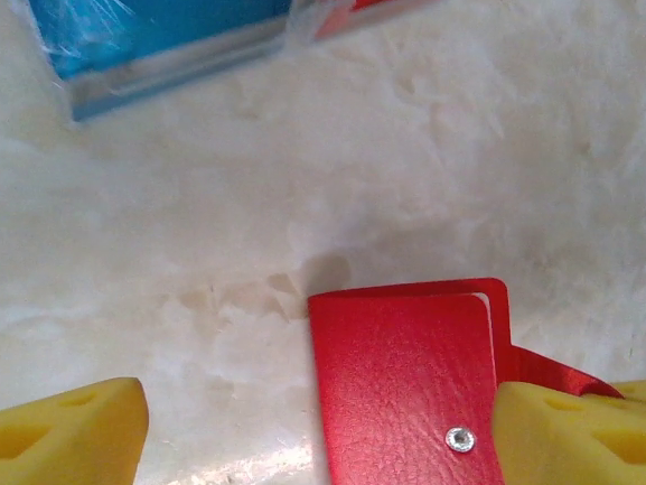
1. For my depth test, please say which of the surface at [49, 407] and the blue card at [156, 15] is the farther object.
the blue card at [156, 15]
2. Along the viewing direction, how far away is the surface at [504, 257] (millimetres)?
253 millimetres
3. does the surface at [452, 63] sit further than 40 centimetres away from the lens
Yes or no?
no
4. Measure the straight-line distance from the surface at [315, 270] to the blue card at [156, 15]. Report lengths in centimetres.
11.2 centimetres
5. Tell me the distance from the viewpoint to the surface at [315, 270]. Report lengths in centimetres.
19.3 centimetres
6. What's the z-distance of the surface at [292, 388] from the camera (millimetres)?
187 millimetres
